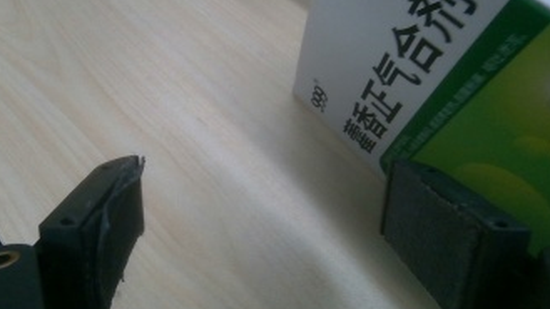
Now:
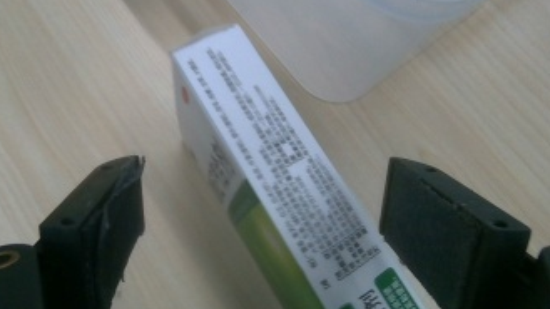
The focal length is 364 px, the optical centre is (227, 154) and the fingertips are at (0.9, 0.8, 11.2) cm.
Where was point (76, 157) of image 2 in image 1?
[166, 127]
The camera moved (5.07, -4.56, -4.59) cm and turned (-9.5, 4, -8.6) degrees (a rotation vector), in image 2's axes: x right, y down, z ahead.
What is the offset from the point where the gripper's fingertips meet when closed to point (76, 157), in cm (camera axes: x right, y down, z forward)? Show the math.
Same point in image 1: (166, 127)
Lens distortion: small
Corrected for the turn = (166, 127) rotated by (9.5, -4, 8.6) degrees = (147, 53)
Parallax in y = 53 - 157 = -104 px
Pixels from centre = 53 - 154 = -101 px
Depth = (focal length * move down - pixels from centre * move ahead) / parallax = (364 * (-4.56) - (-101) * (-4.59)) / (-104) = (-1659.84 - 463.59) / (-104) = -2123.43 / (-104) = 20.4 cm
Right of the camera = (x - centre x) * depth / focal length = (76 - 227) * 20.4 / 364 = -8.5 cm
Down from the camera = (y - centre y) * depth / focal length = (157 - 154) * 20.4 / 364 = 0.2 cm
Offset = (right, down, depth) - fingertips = (-8.5, 0.2, 20.4) - (0.9, 0.8, 11.2) = (-9.4, -0.6, 9.2) cm
Between the fingers? no
